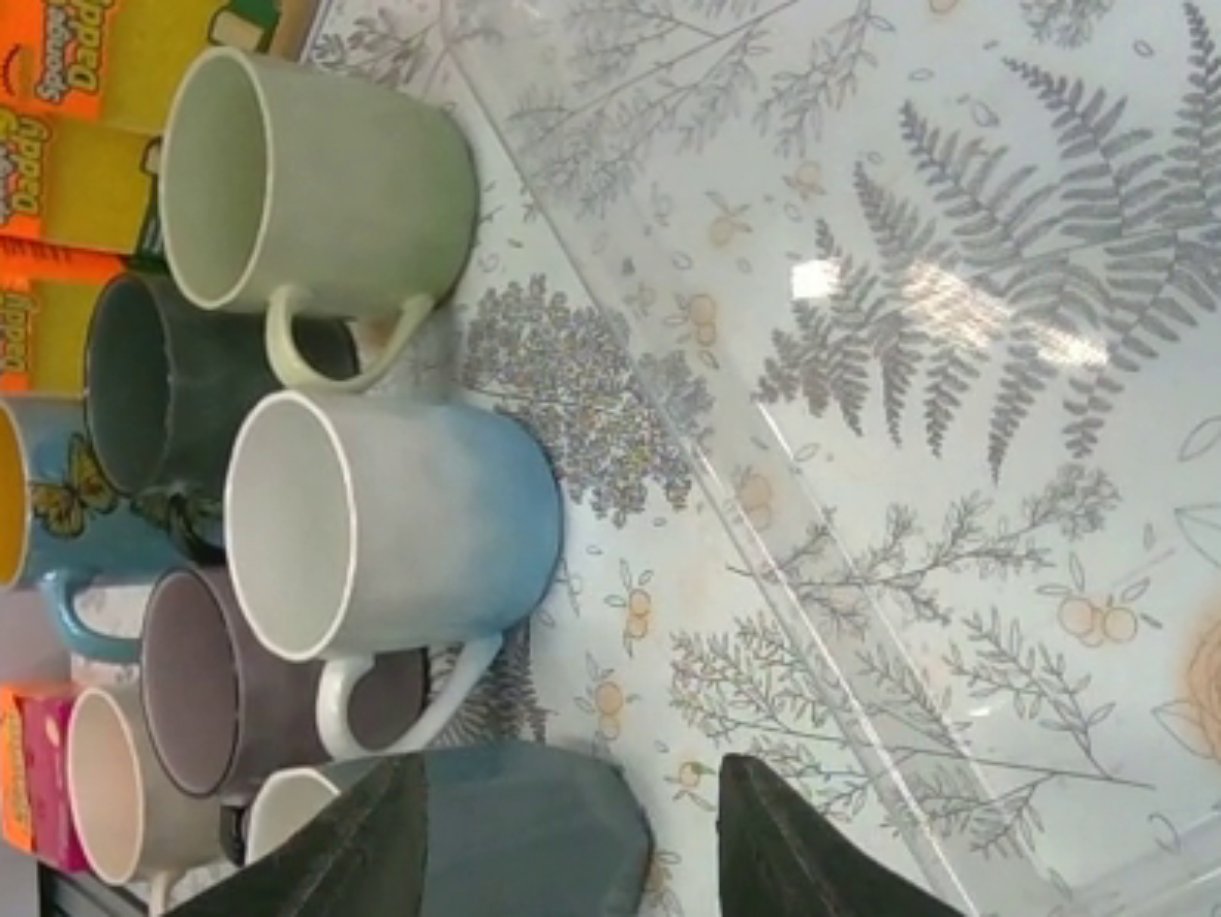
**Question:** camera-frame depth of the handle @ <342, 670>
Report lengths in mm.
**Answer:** 403 mm

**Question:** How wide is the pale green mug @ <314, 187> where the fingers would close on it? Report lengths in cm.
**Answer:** 11.6 cm

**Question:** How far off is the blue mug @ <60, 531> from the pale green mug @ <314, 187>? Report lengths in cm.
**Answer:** 20.4 cm

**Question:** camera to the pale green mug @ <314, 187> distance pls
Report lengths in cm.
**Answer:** 40.2 cm

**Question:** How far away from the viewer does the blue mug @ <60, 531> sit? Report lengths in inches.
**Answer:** 20.3 in

